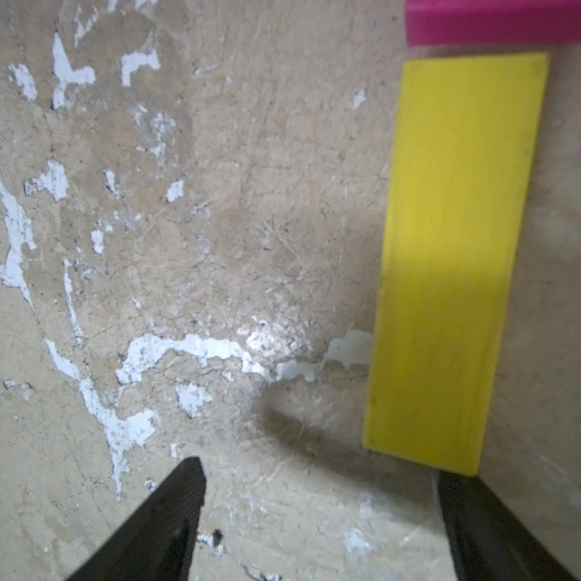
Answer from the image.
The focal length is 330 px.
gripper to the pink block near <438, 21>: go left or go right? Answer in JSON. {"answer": "right"}
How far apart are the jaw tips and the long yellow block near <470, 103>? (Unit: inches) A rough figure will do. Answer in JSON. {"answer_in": 4}
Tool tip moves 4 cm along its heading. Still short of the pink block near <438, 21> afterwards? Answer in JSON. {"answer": false}
